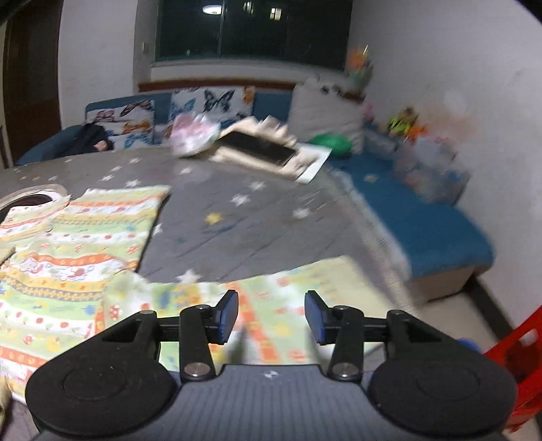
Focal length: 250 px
> If you measured straight from the surface at (459, 163) to the surface at (277, 402) with a ruler, what would you get? In mm, please. Just the number.
1544
> between the surface at (384, 148) and the surface at (277, 402) which is further from camera
surface at (384, 148)
> Compute the depth of the surface at (436, 334) in camera coordinates. In mm, please. Just the number.
66
> How far off is the surface at (86, 74) from whoever took this picture? In mm, please. Just the number.
1349
